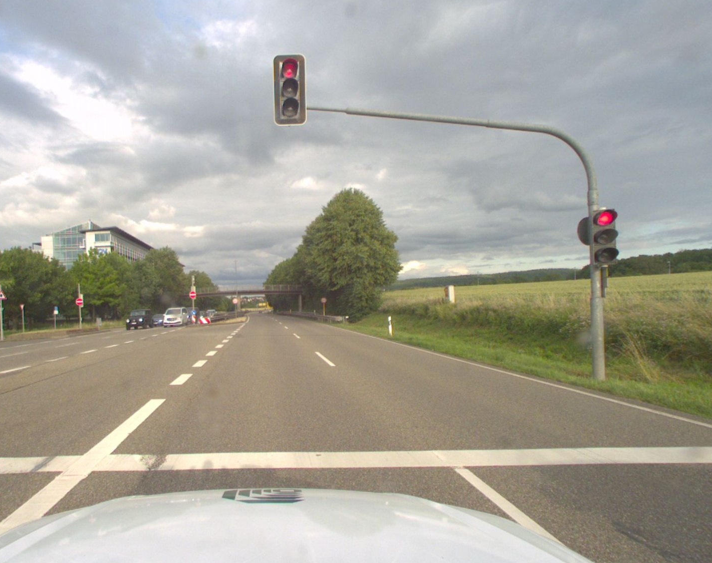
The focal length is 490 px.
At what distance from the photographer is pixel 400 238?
170ft

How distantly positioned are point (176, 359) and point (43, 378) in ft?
15.0

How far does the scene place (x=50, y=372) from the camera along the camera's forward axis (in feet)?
35.9

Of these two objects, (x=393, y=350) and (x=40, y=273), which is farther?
(x=40, y=273)

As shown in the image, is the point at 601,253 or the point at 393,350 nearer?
the point at 601,253

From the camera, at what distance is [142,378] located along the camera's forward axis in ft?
33.0

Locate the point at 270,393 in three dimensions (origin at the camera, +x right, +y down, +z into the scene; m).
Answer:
(-1.54, 1.95, 8.40)

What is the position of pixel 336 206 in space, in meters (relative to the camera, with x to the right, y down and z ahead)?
(-2.21, -7.23, 48.52)

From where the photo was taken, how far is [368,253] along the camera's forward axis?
46.1m

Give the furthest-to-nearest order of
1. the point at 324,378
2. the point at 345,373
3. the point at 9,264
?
the point at 9,264 > the point at 345,373 > the point at 324,378

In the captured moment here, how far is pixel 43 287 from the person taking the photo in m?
50.5

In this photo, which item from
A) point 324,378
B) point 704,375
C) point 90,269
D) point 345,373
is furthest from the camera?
point 90,269

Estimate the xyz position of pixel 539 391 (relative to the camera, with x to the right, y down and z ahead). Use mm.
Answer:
(3057, 1900, 9167)

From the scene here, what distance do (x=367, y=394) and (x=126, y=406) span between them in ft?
13.2

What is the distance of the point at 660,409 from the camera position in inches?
306

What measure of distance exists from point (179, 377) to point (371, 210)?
44.6 metres

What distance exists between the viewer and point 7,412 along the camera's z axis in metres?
6.50

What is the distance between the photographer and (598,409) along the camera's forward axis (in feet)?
25.4

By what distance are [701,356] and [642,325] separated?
72.3 inches

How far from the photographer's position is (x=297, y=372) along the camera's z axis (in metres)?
11.3

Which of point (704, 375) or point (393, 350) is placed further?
point (393, 350)

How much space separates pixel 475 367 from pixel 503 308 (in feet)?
38.8

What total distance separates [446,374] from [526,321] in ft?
35.1
